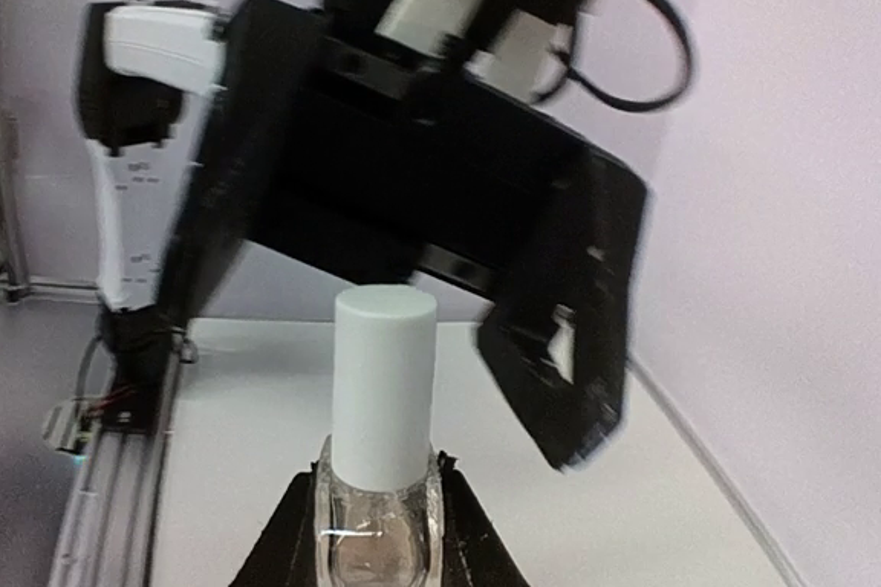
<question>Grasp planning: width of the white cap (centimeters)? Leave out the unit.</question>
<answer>1.5</answer>
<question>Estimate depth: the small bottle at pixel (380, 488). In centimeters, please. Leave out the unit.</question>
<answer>7.7</answer>
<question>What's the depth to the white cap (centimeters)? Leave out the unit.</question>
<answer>7.7</answer>
